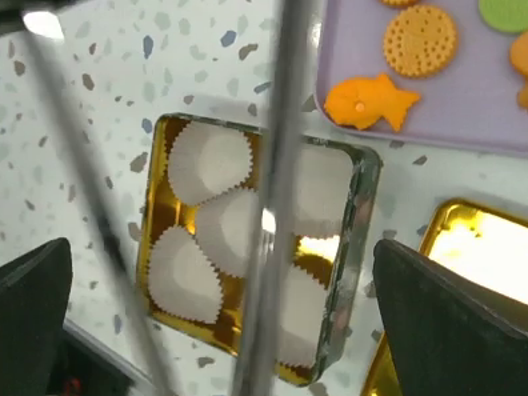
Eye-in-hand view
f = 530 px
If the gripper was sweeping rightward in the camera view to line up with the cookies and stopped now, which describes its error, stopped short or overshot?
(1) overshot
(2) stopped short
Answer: 2
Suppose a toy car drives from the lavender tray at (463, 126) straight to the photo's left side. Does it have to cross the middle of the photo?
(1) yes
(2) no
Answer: 1
